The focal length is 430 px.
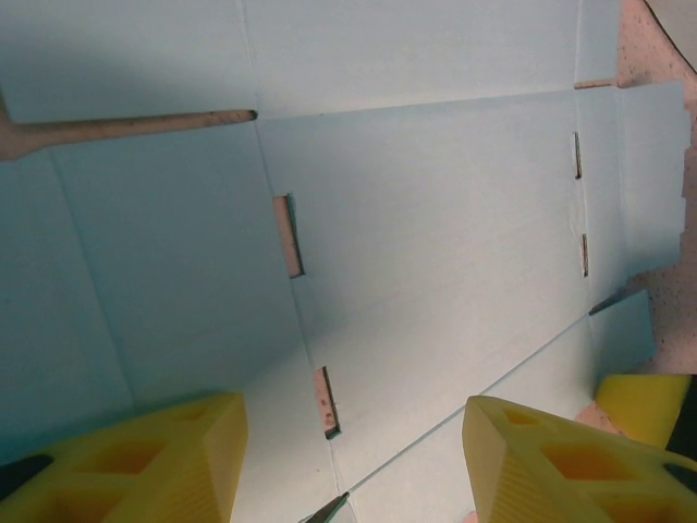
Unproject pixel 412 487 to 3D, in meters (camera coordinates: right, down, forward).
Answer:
(0.020, 0.072, 0.134)

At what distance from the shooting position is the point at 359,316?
115 mm

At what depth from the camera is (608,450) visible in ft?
0.219

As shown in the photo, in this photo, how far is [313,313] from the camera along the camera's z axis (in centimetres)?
10.6

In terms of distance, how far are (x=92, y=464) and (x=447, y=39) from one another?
135mm

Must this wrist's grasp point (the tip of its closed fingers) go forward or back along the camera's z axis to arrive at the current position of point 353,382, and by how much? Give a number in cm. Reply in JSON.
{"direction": "forward", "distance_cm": 2.2}

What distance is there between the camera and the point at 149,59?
3.15 inches

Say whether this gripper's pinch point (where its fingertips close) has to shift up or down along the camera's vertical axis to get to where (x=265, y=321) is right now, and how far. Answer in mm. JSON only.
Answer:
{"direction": "up", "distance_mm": 20}

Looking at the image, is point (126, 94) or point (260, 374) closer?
point (126, 94)

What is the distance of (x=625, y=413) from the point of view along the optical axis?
0.181 metres

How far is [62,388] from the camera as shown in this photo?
0.249ft

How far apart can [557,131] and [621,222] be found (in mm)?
75

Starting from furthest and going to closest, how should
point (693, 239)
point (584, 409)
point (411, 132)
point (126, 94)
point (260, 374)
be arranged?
point (693, 239), point (584, 409), point (411, 132), point (260, 374), point (126, 94)

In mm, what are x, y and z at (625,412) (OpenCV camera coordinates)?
(120, 65, 181)

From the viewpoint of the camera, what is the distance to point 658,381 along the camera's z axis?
0.560 feet

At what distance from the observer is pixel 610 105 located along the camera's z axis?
0.195 meters

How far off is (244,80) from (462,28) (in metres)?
0.078

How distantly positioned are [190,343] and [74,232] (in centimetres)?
3.1

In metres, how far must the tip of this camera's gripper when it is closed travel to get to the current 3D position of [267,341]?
0.026

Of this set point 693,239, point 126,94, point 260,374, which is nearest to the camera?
point 126,94

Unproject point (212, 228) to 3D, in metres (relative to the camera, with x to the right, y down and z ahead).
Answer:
(-0.029, -0.007, 0.089)

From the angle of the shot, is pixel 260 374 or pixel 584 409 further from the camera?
pixel 584 409

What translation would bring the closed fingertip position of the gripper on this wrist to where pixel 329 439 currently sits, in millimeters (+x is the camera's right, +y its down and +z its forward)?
(-6, 13, 19)

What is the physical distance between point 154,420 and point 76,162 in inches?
1.89

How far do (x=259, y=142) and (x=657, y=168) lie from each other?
9.20 inches

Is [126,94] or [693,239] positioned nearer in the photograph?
[126,94]

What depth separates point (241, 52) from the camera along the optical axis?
90mm
